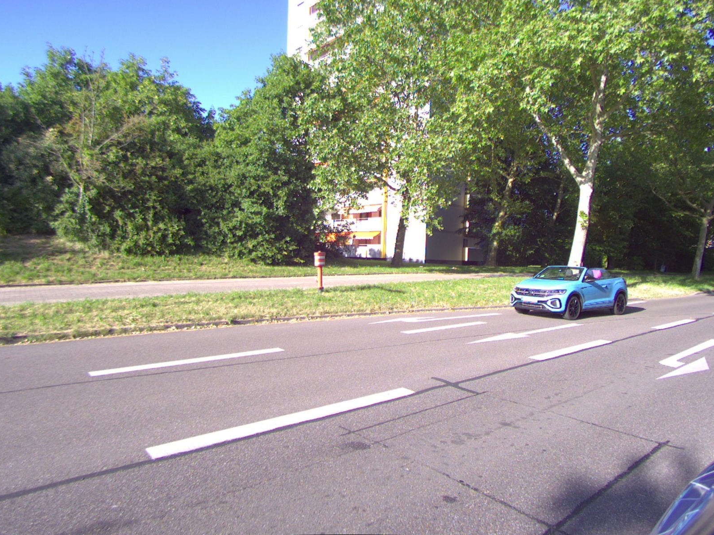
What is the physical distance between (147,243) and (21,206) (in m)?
4.81

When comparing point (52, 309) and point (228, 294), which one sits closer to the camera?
point (52, 309)

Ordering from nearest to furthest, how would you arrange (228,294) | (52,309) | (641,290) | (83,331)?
(83,331)
(52,309)
(228,294)
(641,290)

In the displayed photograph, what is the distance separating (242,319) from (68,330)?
3.43 metres

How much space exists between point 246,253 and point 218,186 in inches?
126

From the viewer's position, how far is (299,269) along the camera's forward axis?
20090 millimetres

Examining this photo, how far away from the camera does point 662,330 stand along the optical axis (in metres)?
10.4

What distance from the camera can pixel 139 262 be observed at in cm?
1687

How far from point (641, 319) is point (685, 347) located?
174 inches

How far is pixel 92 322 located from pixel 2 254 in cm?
943

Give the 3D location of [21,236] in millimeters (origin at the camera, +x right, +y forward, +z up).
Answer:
(-12696, 16519, 1139)

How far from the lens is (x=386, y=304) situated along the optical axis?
42.3 ft

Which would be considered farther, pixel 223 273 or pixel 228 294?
pixel 223 273

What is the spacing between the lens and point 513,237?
35.6 metres

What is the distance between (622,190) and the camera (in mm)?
41706

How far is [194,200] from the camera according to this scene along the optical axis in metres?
19.6

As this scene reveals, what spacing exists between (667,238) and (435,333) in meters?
49.8

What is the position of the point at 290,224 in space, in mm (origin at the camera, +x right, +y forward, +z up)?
(-3220, 21408, 1988)

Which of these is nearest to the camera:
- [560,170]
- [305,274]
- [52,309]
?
[52,309]

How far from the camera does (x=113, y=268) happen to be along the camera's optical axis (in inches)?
622

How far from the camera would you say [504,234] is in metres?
36.5

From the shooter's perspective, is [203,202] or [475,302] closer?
[475,302]

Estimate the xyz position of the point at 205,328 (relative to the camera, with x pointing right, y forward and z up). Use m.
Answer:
(-3.23, 9.35, -1.25)
